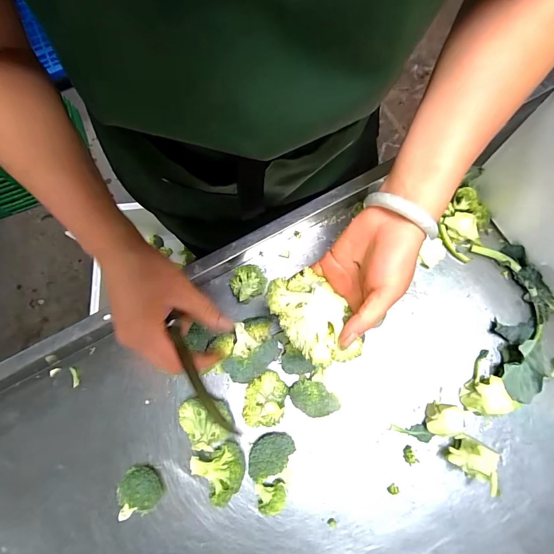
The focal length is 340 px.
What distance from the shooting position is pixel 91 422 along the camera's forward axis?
1.431ft

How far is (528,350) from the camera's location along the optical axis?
1.418 feet

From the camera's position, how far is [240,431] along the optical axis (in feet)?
1.402

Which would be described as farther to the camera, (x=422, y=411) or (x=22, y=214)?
(x=22, y=214)

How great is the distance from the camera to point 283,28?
0.607 ft

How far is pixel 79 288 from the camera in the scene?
4.264 feet

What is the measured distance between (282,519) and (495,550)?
24.5 centimetres

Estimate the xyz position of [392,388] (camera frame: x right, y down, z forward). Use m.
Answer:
(0.152, 0.147, 0.445)

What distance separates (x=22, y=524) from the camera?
0.400 m

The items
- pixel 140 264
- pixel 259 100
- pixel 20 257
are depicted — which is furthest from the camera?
pixel 20 257

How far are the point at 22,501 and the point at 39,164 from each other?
0.403m

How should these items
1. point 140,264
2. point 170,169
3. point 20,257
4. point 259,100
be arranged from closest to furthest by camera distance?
1. point 259,100
2. point 140,264
3. point 170,169
4. point 20,257

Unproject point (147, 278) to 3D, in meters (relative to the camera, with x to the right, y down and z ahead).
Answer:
(-0.107, 0.002, 0.280)

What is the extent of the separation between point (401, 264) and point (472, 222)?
0.271 metres

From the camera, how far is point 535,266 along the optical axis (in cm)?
45.4

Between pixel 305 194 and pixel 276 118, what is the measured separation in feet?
0.782

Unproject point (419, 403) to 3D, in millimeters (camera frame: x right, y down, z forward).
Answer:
(182, 162, 432)

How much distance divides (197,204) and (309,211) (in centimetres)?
15.4

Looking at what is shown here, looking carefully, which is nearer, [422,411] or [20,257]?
[422,411]

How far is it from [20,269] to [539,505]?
5.287ft

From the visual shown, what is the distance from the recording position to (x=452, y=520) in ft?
1.304

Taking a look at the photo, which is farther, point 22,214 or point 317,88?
point 22,214

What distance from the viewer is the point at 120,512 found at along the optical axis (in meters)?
0.390
